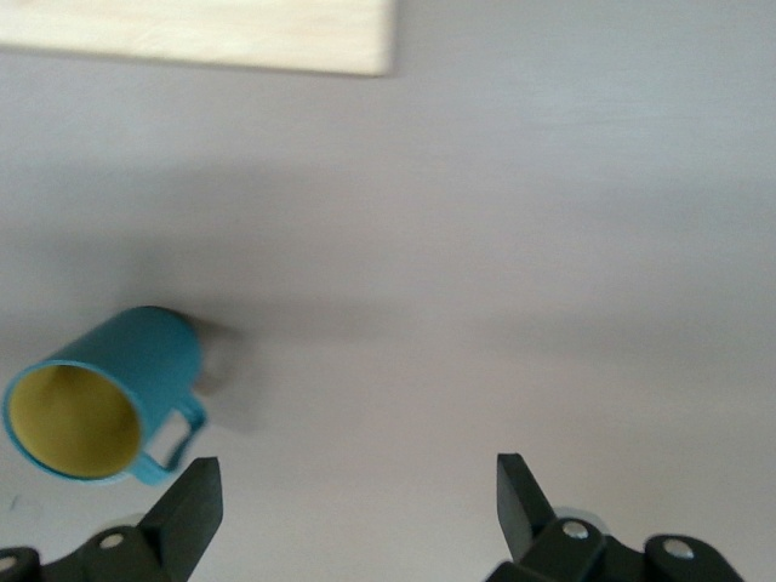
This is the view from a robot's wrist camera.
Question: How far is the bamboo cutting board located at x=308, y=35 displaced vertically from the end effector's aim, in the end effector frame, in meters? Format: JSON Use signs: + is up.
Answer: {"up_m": 0.199}

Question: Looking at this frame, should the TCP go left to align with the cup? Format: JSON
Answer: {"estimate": true}

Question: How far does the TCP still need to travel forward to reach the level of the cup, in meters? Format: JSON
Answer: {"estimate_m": 0.144}

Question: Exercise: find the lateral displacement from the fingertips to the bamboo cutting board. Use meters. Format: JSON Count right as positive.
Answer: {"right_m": -0.037}

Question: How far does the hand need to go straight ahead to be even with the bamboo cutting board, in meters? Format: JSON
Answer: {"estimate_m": 0.139}

